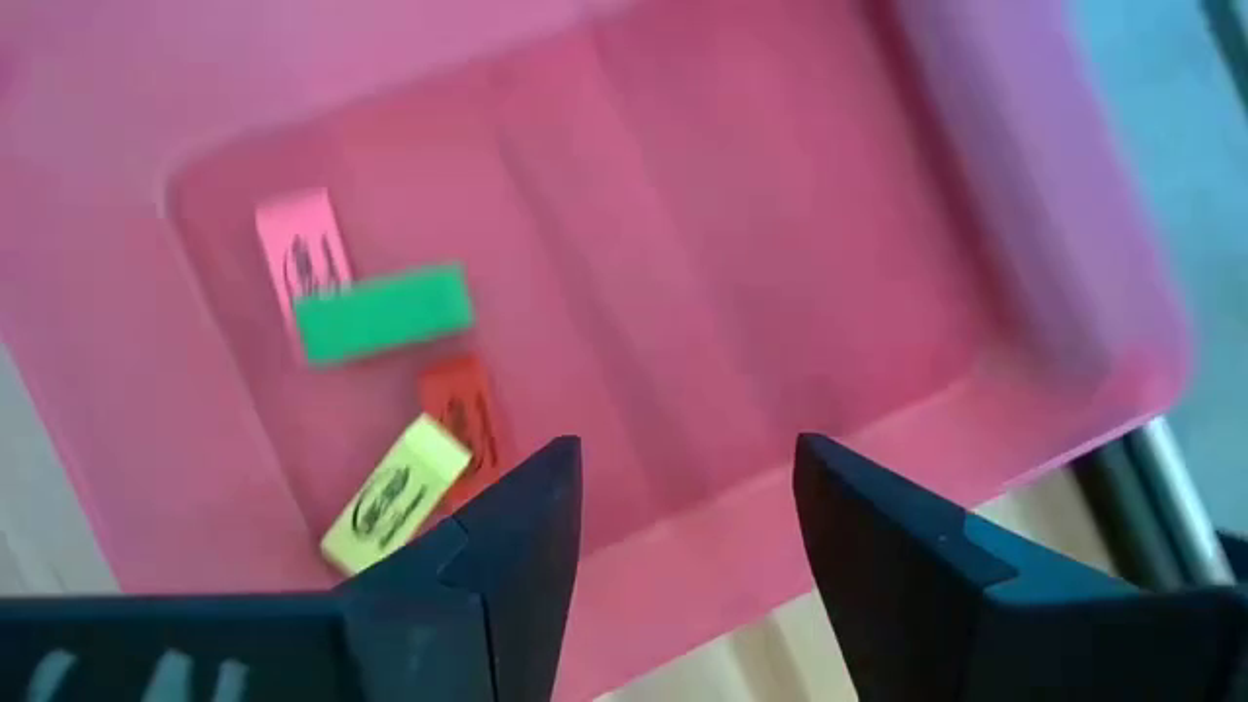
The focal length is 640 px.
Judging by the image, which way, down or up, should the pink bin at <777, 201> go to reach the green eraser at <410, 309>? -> down
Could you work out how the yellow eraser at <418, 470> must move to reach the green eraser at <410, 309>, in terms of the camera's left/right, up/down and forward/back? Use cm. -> left: 0.3 / up: 4.9 / forward: 0.1
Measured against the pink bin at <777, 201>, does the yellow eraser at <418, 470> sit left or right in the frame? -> left
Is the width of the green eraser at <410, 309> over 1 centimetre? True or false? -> True.
